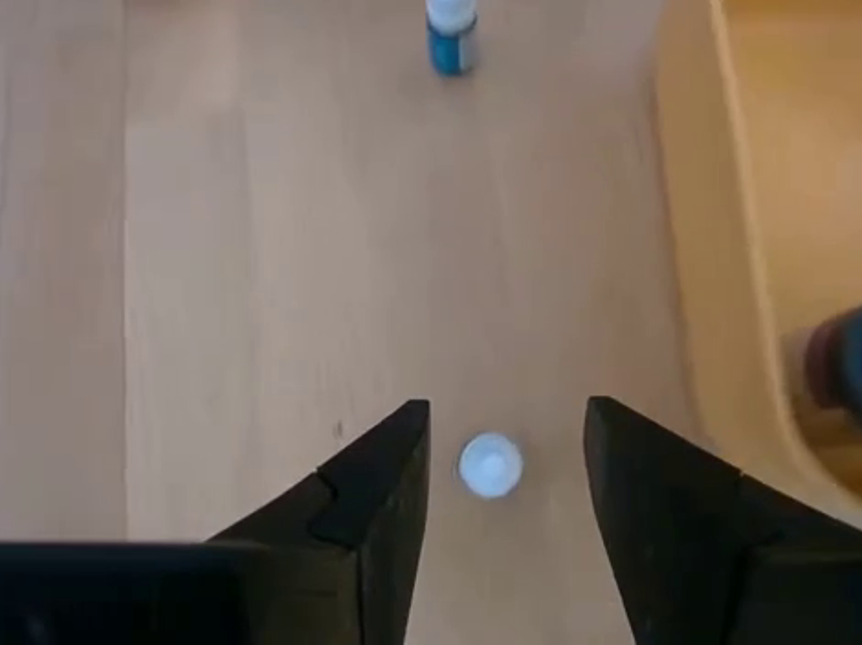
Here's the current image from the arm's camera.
> Along the tool's pointing axis, how far past the tip is the small white-capped bottle seen at (490, 466)?
approximately 4.3cm
> Give me the fingertip distance to the blue-capped bottle seen at (452, 28).
approximately 16.4cm
> In the gripper frame, how far must I translate up or down so I'm aligned with the small white-capped bottle seen at (490, 466)?
3.7cm down
